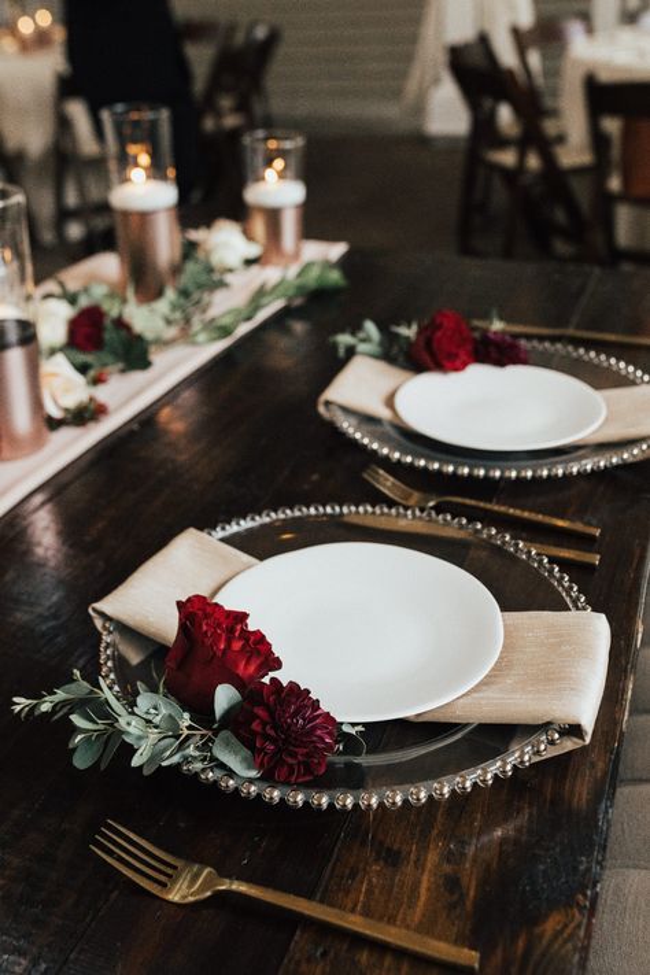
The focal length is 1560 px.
the burgundy flower arrangement at (x=205, y=708) len - 20.4 cm
the silver beaded charger plate at (x=392, y=743) overall length - 28.4 cm
the folded napkin at (x=502, y=697) max extent - 31.4 cm
estimated 3D distance, the burgundy flower arrangement at (x=205, y=708) to the white ceramic plate at (x=370, y=627) - 14.3 cm
the white ceramic plate at (x=370, y=627) longest visible dimension - 19.1 cm
the folded napkin at (x=502, y=697) physical width - 8.7 cm
real distance the folded napkin at (x=502, y=697) to the silver beaded charger plate at (x=392, y=743) - 7.4 cm
the folded napkin at (x=502, y=697) observed depth - 95.0 cm
